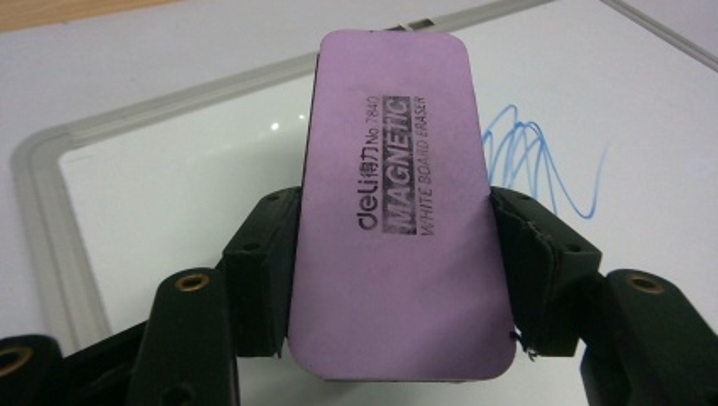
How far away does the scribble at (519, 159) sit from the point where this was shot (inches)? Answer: It's about 8 inches away.
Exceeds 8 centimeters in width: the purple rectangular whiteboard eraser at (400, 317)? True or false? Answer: false
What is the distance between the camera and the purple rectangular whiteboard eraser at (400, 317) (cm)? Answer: Maybe 8 centimeters.
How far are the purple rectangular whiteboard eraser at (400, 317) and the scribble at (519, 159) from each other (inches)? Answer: That's roughly 6 inches.
